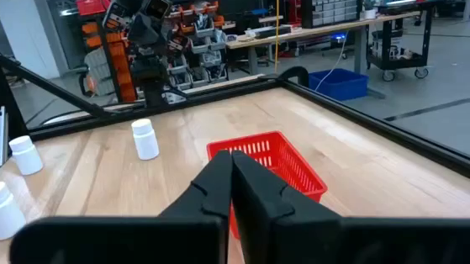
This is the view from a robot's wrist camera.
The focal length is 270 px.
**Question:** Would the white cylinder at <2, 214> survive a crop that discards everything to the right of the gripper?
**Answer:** yes

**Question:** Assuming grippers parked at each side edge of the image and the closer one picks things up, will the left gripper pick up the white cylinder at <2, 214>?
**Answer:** yes

